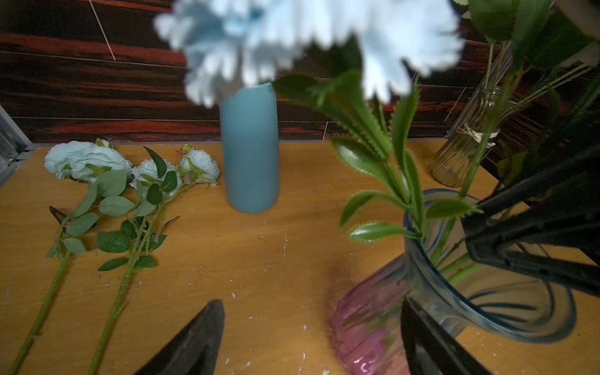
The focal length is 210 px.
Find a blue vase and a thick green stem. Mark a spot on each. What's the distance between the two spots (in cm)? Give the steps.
Blue vase: at (248, 111), depth ≈ 27.1 cm
Thick green stem: at (59, 276), depth ≈ 27.0 cm
Gap across the image ≈ 31.5 cm
Depth gap = 27.1 - 27.0 = 0.1 cm
Distance = √(gap across the image² + depth gap²) = √(31.5² + 0.1²) = 31.5 cm
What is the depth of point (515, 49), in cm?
10.6
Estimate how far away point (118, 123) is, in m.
0.448
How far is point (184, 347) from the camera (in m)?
0.066
